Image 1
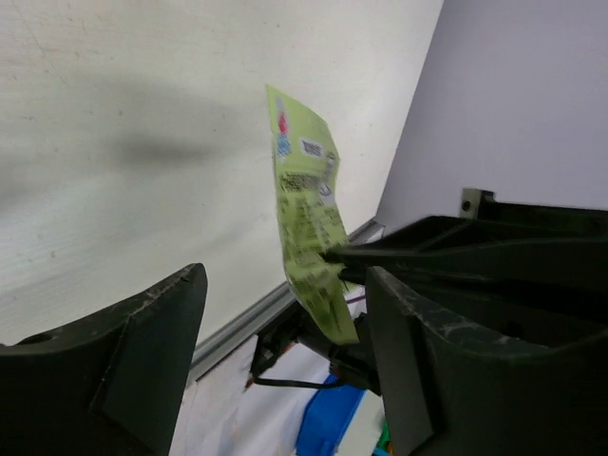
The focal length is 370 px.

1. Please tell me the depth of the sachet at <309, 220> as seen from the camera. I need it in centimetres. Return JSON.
{"value_cm": 15.7}
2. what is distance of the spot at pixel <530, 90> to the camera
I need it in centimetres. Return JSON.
{"value_cm": 52.4}
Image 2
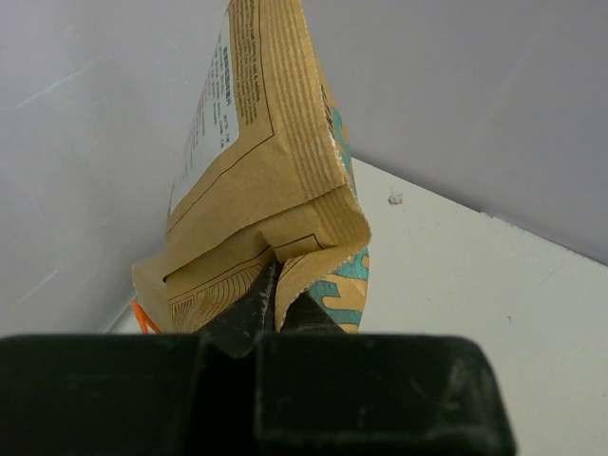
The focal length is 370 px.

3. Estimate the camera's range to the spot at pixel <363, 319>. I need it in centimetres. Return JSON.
{"value_cm": 57.0}
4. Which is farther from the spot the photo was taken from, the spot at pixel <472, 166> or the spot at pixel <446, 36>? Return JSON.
{"value": "spot at pixel <472, 166>"}
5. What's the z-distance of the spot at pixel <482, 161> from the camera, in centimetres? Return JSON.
{"value_cm": 59.1}
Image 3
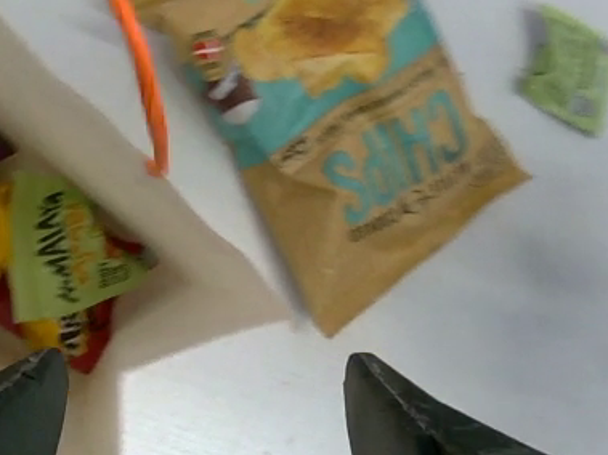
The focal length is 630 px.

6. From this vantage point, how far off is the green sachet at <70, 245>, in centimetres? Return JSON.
{"value_cm": 37.6}
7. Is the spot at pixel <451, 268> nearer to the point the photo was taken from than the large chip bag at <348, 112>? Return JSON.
{"value": false}
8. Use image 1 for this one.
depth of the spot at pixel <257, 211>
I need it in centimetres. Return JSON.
{"value_cm": 30.8}
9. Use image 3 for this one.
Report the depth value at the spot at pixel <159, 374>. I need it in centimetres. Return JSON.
{"value_cm": 44.0}
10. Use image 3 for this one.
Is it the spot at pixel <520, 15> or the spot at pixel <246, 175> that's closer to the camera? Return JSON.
{"value": "spot at pixel <246, 175>"}
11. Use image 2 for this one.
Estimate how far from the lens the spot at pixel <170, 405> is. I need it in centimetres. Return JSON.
{"value_cm": 3.4}
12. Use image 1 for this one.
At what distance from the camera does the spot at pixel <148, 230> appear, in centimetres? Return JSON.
{"value_cm": 21.3}
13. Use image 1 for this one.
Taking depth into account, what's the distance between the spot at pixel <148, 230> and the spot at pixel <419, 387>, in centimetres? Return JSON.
{"value_cm": 17.7}
